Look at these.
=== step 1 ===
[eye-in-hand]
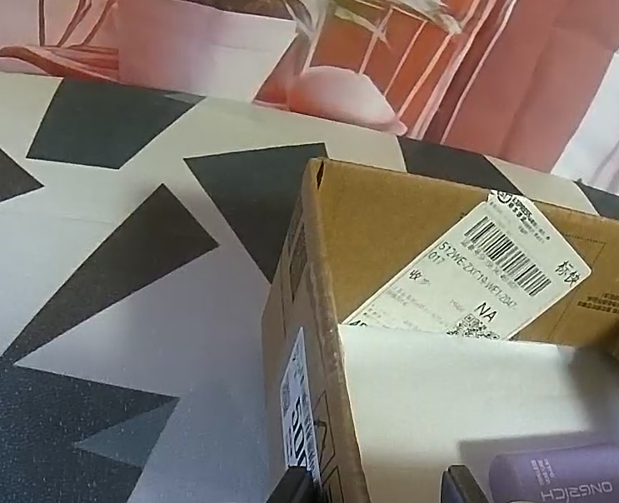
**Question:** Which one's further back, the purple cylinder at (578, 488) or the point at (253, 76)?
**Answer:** The point at (253, 76)

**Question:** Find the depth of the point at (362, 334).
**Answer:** 284 mm

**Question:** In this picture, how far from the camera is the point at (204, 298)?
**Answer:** 312 mm

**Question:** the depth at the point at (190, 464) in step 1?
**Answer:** 239 mm

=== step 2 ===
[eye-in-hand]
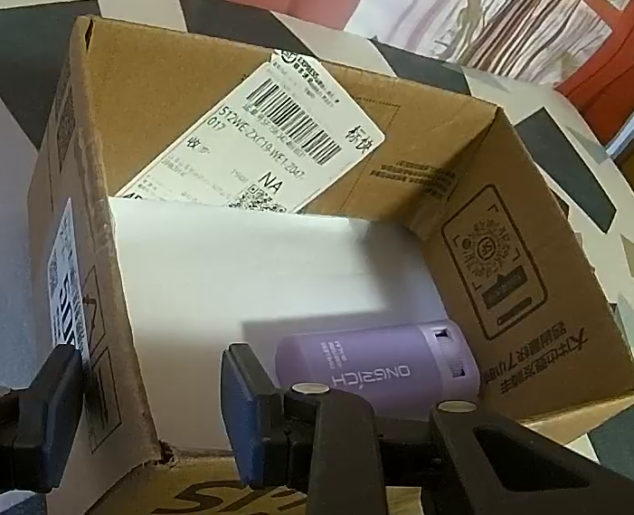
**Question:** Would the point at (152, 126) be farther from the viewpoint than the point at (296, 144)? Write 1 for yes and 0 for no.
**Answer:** 0

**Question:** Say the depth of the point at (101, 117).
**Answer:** 230 mm

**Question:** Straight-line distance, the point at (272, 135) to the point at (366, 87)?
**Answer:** 44 mm

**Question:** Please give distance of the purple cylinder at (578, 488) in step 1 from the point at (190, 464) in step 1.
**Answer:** 159 mm

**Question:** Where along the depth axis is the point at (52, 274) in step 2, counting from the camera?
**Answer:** 203 mm

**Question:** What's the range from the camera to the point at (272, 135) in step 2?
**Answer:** 273 mm

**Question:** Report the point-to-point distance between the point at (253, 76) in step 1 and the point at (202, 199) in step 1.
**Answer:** 148 mm

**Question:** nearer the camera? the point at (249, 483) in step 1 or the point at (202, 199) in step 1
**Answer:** The point at (249, 483) in step 1

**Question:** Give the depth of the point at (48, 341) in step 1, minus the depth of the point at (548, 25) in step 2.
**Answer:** -362 mm

